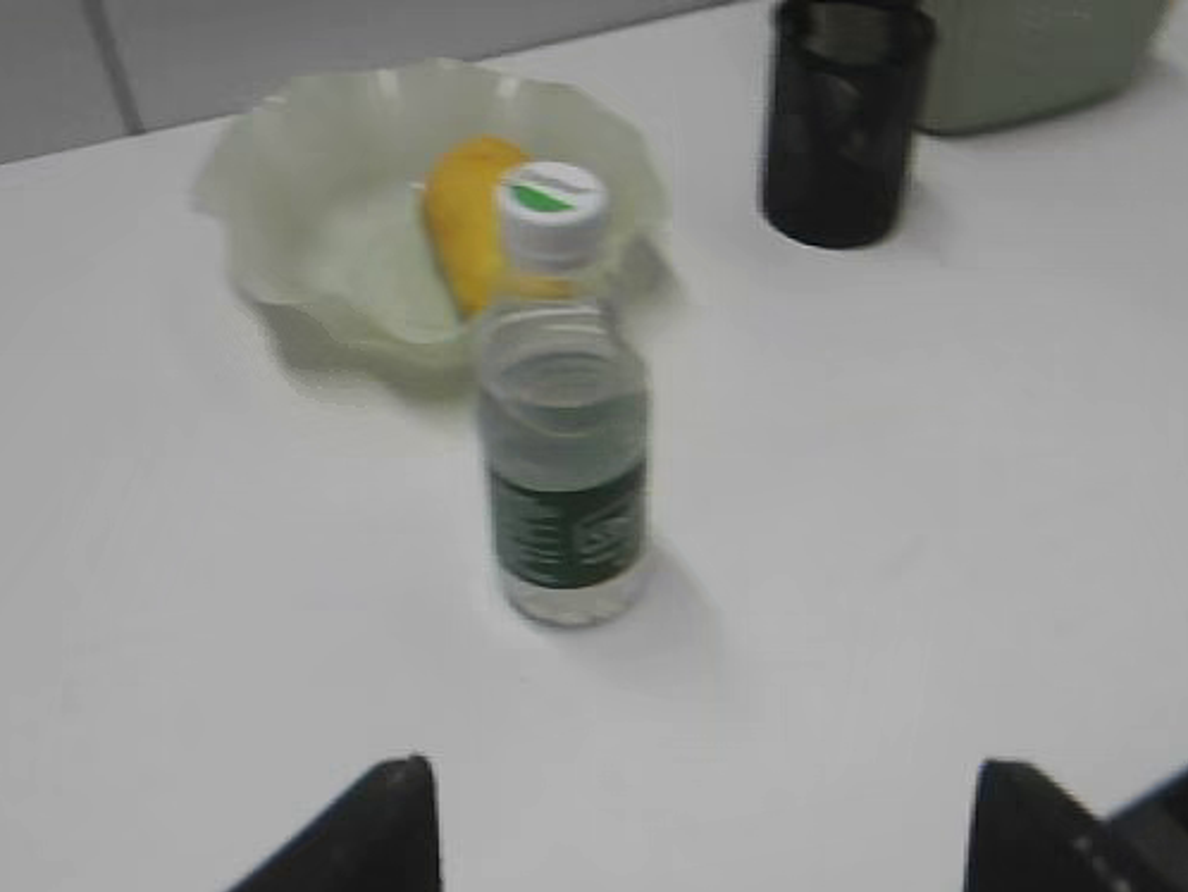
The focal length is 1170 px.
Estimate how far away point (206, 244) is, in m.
0.580
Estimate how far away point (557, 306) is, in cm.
34.3
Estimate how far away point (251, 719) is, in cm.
40.2
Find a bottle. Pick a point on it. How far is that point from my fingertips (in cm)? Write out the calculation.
Where the fingertips would meet: pixel (698, 875), depth ≈ 12.0 cm
Bottle: pixel (564, 404), depth ≈ 35.8 cm
Forward = object depth - fingertip depth = 35.8 - 12.0 = 23.8 cm
Right of the fingertips ≈ -3.6 cm
Down from the fingertips ≈ -7.4 cm
Total distance = √(forward² + right² + down²) = √(23.8² + (-3.6)² + (-7.4)²) = 25.2 cm
